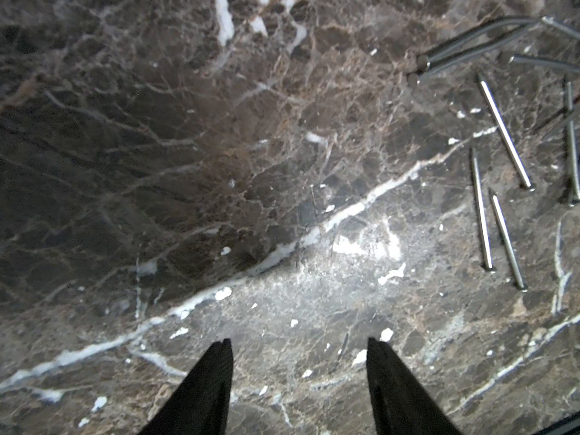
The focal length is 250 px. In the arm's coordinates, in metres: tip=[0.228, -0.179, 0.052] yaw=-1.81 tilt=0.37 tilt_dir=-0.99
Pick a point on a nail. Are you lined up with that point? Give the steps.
Nail: pixel (494, 198)
Going straight down, the gripper lands at: (281, 295)
Error right in the picture: about 0.130 m
Error up in the picture: about 0.043 m
Picture right, in the arm's axes = (cos(yaw), sin(yaw)) = (cos(-1.81), sin(-1.81)) = (-0.237, -0.972)
Picture up, in the arm's axes = (-sin(yaw), cos(yaw)) = (0.972, -0.237)
Move = error right * picture right + error up * picture up = 0.130 * (-0.237, -0.972) + 0.043 * (0.972, -0.237) = (0.011, -0.137) m
New position = tip + move = (0.228, -0.179) + (0.011, -0.137) = (0.239, -0.316) m
Distance to move = sqrt(0.011^2 + (-0.137)^2) = 0.137 m
Lined up (within 0.02 m)? 0.137 >= 0.02, so no
